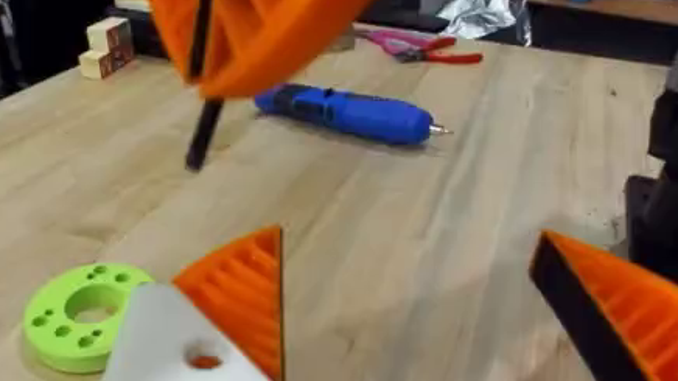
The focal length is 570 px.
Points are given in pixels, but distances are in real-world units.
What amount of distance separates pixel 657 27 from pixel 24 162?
1.849 meters

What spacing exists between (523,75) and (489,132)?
0.689ft

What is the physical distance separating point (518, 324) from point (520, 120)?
34.9 cm

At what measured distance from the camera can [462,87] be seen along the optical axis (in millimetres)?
779

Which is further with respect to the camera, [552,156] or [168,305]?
[552,156]

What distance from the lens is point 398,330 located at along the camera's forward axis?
1.282 ft

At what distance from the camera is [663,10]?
1763mm

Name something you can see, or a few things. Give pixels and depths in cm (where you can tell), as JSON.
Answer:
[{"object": "blue screwdriver", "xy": [344, 115], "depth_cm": 61.6}, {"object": "green ring", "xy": [86, 318]}]

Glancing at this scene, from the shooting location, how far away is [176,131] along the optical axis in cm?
62.0

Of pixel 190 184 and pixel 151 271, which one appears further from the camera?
pixel 190 184

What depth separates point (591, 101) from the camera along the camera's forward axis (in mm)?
761

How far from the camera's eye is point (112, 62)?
0.757 meters

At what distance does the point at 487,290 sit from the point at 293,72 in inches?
13.64

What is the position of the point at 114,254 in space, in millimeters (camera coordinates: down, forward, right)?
(51, 434, -179)

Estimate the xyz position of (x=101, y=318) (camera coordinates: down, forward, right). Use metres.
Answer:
(0.087, 0.371, -0.162)

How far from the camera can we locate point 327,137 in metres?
0.630

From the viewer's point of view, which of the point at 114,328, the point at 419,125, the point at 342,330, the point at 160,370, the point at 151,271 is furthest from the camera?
the point at 419,125

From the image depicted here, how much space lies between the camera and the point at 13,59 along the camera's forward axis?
226.1 cm
